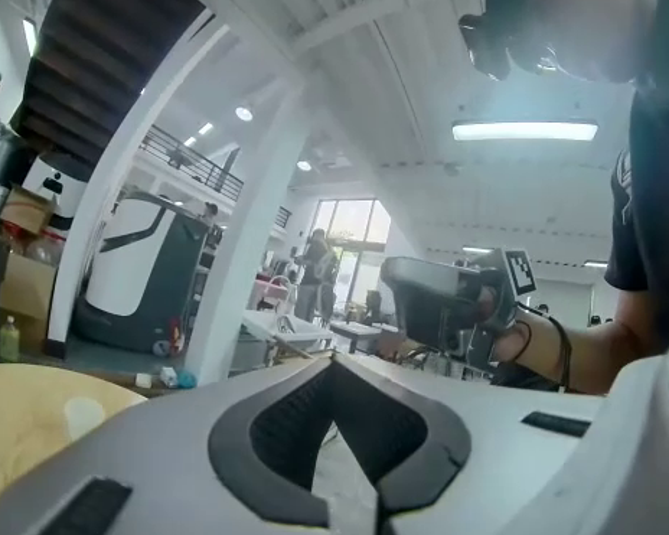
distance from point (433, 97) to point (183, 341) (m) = 2.83
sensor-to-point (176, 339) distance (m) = 1.34
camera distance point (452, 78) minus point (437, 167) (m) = -1.14
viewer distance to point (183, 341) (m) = 1.42
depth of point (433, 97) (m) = 1.45
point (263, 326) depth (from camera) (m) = 1.31
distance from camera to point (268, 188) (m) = 1.32
